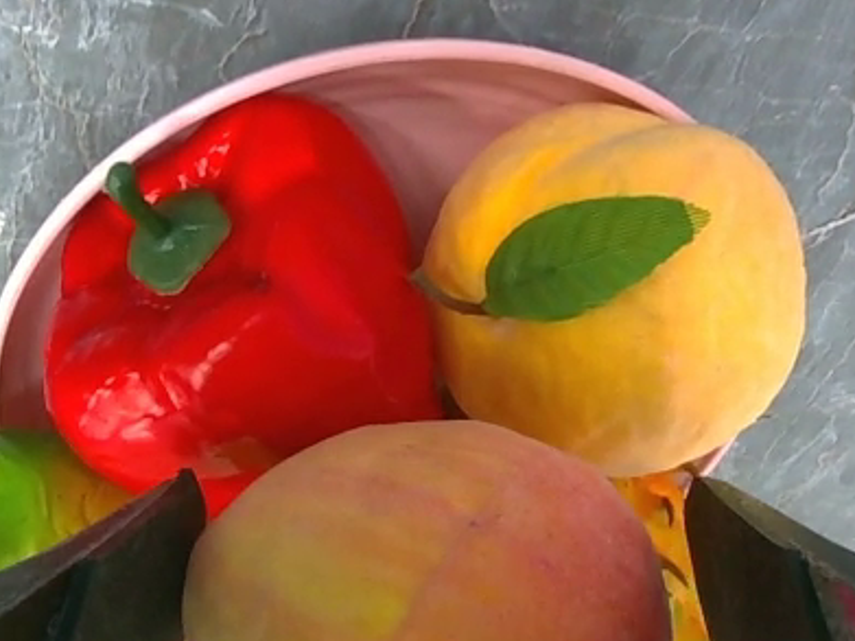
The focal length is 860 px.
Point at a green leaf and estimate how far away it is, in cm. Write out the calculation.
Pixel: (591, 259)
Opposite edges: (567, 203), (613, 295)
Size in pixels = sqrt((613 - 567)^2 + (295 - 203)^2) = 103 px
True size: about 1.7 cm
Distance from the camera = focal length * true size / size in pixels = 860 * 1.7 / 103 = 14.2 cm
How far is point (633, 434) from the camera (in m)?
0.156
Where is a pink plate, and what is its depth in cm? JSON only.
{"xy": [418, 60], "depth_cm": 16.0}
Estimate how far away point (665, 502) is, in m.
0.209
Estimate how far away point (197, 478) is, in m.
0.149
